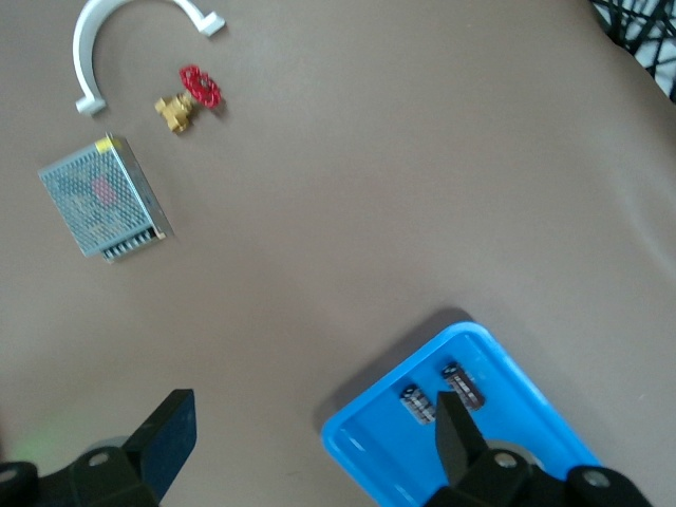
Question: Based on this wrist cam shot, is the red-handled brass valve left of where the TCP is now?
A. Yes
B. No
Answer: A

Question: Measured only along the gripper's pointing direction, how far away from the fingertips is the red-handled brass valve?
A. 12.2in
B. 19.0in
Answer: A

